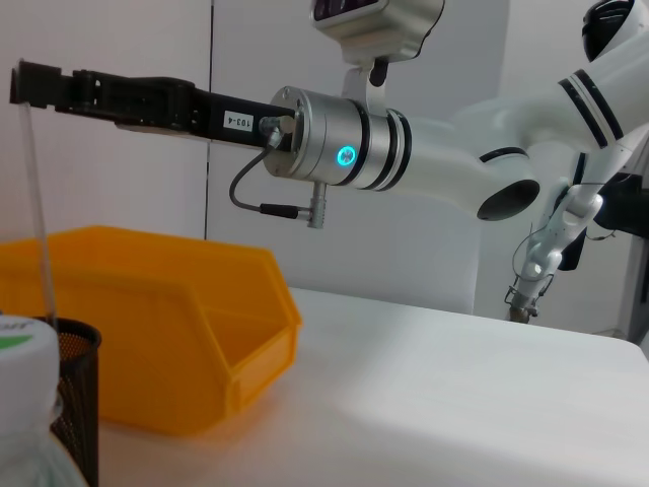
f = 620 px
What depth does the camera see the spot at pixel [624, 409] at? 55.2 cm
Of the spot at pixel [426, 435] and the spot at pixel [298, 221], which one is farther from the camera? The spot at pixel [298, 221]
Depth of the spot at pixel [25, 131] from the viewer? 56.4 cm
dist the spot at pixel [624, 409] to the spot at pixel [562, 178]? 165.1 cm
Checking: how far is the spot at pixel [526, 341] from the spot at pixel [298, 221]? 35.0 cm
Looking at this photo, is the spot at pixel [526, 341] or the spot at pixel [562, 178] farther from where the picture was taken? The spot at pixel [562, 178]
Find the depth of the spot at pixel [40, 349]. 13.4 cm
